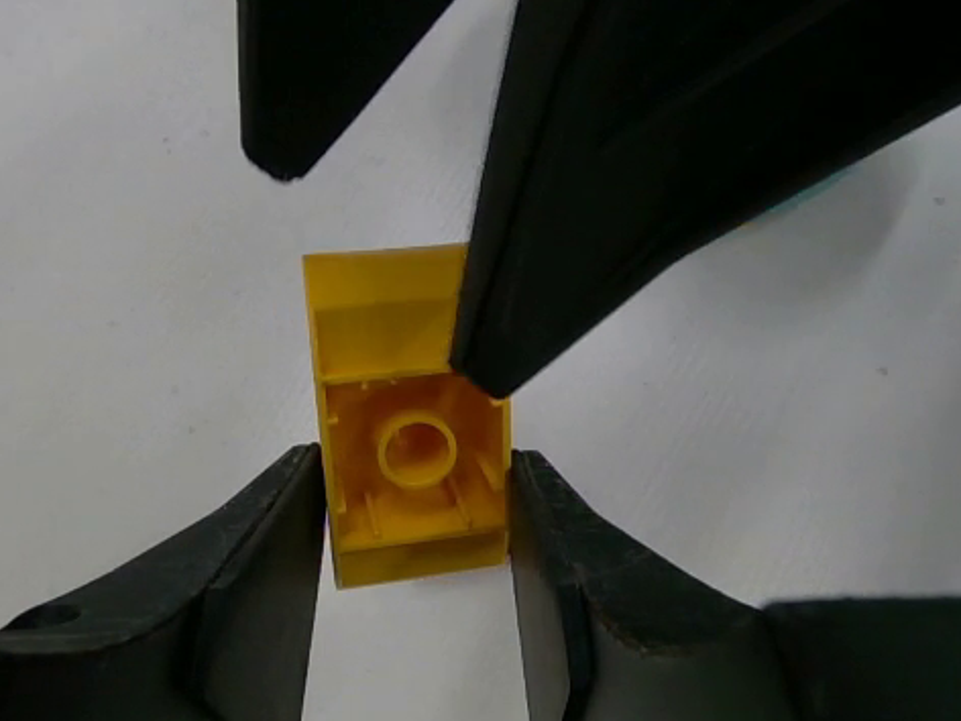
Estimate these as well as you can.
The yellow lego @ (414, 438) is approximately 3.1 centimetres in width.
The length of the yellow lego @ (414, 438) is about 5.7 centimetres.
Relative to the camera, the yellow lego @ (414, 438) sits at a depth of 13.7 centimetres.
